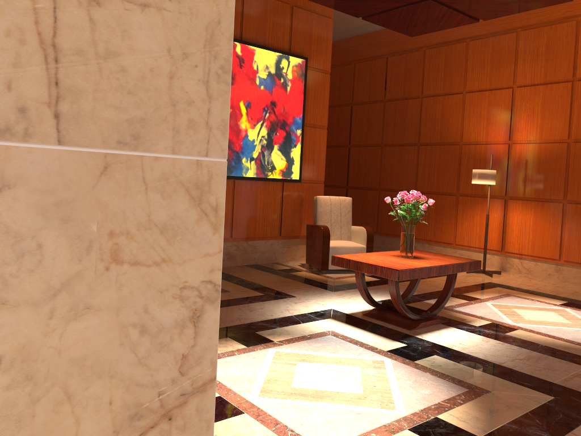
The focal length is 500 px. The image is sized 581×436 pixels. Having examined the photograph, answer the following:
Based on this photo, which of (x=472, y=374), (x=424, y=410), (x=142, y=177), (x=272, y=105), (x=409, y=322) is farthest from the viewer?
(x=272, y=105)

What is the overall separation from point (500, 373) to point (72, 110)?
10.7 feet

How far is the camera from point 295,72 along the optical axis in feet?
22.5

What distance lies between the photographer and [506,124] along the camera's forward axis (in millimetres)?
7297

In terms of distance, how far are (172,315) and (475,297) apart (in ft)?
17.2

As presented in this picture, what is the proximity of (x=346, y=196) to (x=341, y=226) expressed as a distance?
9.91 ft

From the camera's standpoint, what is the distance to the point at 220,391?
2.72 meters

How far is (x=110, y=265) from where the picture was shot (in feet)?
2.36

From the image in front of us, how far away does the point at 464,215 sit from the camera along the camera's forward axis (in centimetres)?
779

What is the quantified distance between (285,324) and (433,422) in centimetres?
172

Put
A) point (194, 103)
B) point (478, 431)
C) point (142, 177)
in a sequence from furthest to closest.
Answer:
point (478, 431) → point (194, 103) → point (142, 177)

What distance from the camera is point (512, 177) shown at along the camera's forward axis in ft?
23.7

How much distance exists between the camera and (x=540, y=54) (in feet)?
22.8

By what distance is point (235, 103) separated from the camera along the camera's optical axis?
629 centimetres

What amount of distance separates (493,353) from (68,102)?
3639 mm

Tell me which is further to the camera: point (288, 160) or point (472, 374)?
point (288, 160)

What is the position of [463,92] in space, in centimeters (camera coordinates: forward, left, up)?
(787, -270, 165)

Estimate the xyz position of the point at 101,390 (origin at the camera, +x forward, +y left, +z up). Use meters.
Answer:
(0.72, 0.27, -0.28)

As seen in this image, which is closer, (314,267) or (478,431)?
(478,431)

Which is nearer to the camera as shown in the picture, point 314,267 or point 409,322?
point 409,322

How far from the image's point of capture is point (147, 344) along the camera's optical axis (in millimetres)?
764

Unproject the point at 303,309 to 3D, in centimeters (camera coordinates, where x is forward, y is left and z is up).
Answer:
(456, -12, -101)

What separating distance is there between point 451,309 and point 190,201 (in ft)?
14.8
